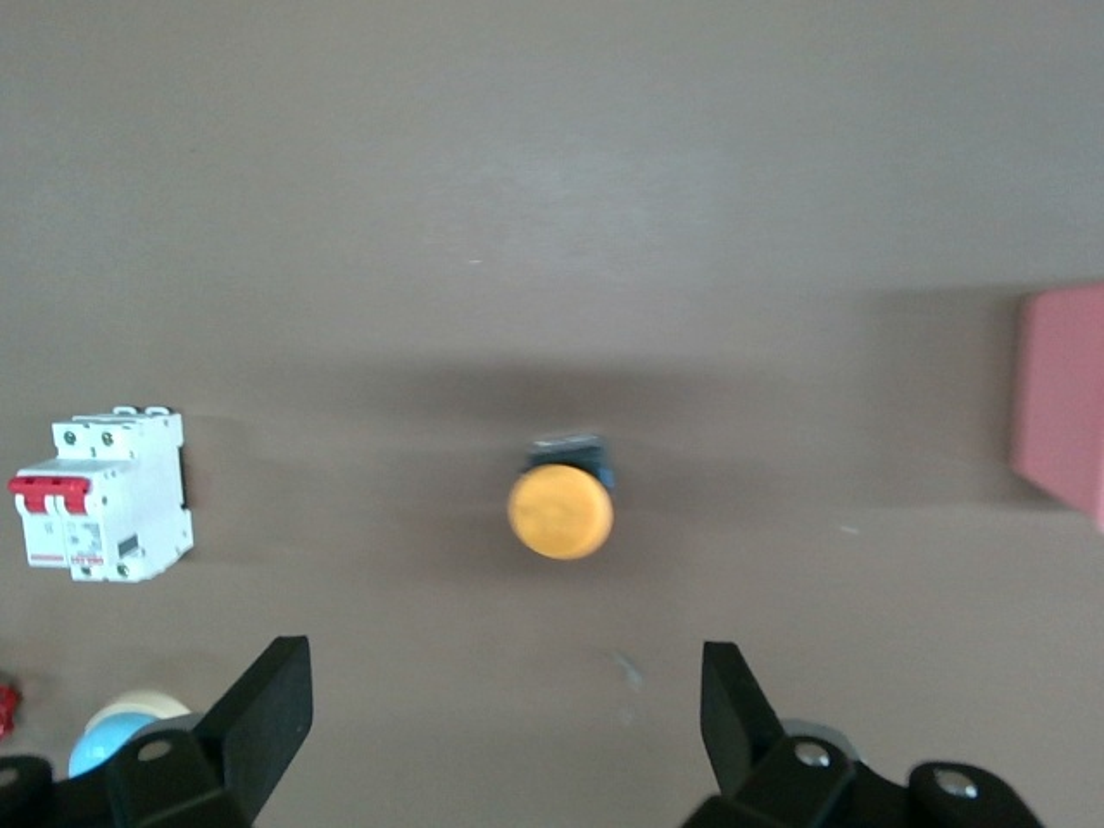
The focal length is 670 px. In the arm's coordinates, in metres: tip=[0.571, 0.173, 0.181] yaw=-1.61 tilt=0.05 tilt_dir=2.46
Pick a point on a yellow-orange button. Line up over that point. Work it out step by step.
Yellow-orange button: at (561, 511)
Spot straight below the gripper: (535, 521)
Gap right in the picture ≈ 0.011 m
Gap up in the picture ≈ 0.003 m
Picture right, in the arm's axes = (cos(yaw), sin(yaw)) = (cos(-1.61), sin(-1.61)) = (-0.039, -0.999)
Picture up, in the arm's axes = (-sin(yaw), cos(yaw)) = (0.999, -0.039)
Move = gap right · picture right + gap up · picture up = 0.011 · (-0.039, -0.999) + 0.003 · (0.999, -0.039) = (0.003, -0.011) m
Goal = tip + move = (0.571, 0.173) + (0.003, -0.011) = (0.574, 0.162) m
Length of the move = √(0.003² + (-0.011)²) = 0.011 m
Lined up before moving (within 0.02 m)? 0.011 < 0.02, so yes
